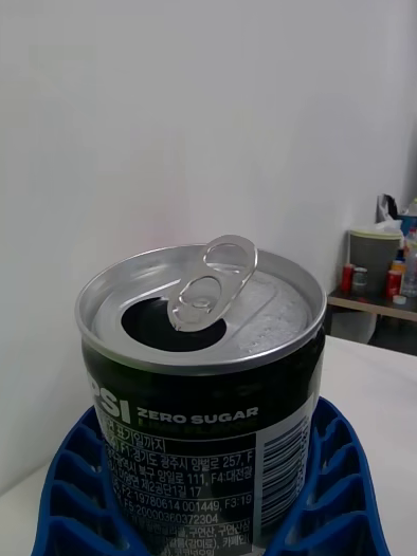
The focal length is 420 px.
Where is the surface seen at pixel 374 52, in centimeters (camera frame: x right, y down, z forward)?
(66.6, -91.0, 162.7)

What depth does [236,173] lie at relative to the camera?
0.820m

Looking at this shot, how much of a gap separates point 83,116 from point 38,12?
0.109m

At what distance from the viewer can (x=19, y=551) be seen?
1.320ft

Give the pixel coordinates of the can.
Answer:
[206,390]

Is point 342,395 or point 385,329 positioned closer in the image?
point 342,395

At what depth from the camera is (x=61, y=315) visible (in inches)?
19.91

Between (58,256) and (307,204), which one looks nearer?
(58,256)

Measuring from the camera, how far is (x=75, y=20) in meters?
0.444

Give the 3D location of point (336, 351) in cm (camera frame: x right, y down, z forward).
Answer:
(26.1, 15.0, 85.0)

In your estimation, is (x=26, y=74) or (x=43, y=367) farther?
(x=43, y=367)

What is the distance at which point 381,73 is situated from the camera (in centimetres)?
180.8

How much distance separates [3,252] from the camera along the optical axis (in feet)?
1.394

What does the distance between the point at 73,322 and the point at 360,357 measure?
1.866 ft

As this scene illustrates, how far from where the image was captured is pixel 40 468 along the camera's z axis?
510 mm

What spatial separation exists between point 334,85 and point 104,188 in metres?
1.018

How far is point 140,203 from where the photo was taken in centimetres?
59.0

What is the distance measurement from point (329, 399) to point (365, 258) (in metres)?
1.097
